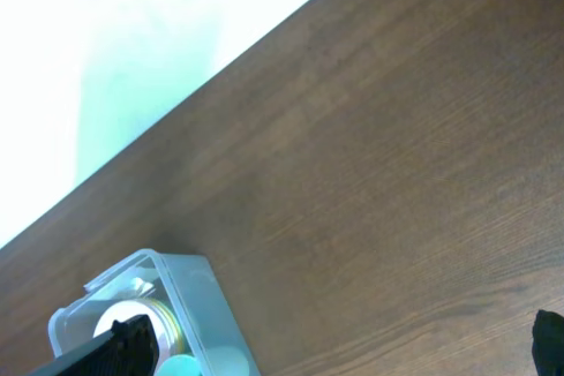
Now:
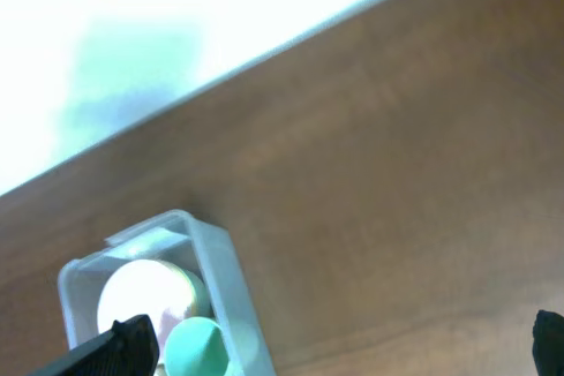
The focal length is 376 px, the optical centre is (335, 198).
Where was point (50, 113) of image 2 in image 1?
[18, 166]
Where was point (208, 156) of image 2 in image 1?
[177, 183]
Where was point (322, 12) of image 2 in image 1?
[263, 17]
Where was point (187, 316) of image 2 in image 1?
[172, 353]
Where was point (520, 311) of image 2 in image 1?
[504, 305]
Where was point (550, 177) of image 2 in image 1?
[519, 157]
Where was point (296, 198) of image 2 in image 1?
[266, 215]
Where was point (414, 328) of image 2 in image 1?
[398, 333]
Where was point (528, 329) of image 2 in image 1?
[514, 322]
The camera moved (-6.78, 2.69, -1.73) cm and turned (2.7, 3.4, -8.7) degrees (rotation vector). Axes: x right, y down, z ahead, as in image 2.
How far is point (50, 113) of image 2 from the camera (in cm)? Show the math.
In image 1: (18, 166)
Lens distortion: small
Corrected for the turn = (18, 166) rotated by (-2.7, -3.4, 8.7) degrees = (-12, 131)
Disparity in x = -12 - 50 = -62 px
Pixels from centre = -12 - 335 = -347 px
Depth = (focal length * move right - pixels from centre * move ahead) / disparity = (376 * (-6.78) - (-347) * (-1.73)) / (-62) = (-2549.28 - 600.31) / (-62) = -3149.59 / (-62) = 50.8 cm
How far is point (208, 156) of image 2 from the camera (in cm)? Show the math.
In image 1: (177, 183)
Lens distortion: small
Corrected for the turn = (177, 183) rotated by (-2.7, -3.4, 8.7) degrees = (153, 174)
Disparity in x = 153 - 208 = -55 px
Pixels from centre = 153 - 335 = -182 px
Depth = (focal length * move right - pixels from centre * move ahead) / disparity = (376 * (-6.78) - (-182) * (-1.73)) / (-55) = (-2549.28 - 314.86) / (-55) = -2864.14 / (-55) = 52.1 cm
